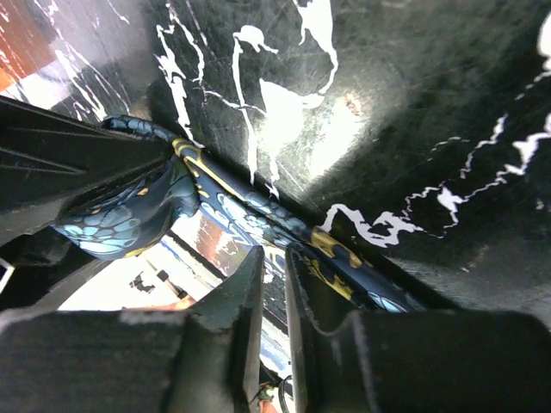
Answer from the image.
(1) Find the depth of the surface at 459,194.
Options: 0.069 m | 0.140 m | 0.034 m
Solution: 0.069 m
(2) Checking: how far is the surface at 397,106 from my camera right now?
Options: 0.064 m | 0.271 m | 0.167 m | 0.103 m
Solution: 0.064 m
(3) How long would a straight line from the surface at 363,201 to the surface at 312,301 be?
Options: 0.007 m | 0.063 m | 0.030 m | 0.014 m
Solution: 0.030 m
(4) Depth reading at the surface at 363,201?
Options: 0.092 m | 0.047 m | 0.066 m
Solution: 0.092 m
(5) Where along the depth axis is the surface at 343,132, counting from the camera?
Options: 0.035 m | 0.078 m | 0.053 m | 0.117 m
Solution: 0.078 m
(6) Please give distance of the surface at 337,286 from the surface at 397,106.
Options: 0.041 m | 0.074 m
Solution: 0.074 m
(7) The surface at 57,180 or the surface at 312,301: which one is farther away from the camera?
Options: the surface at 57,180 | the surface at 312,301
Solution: the surface at 57,180
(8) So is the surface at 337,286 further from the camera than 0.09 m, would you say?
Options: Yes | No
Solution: Yes
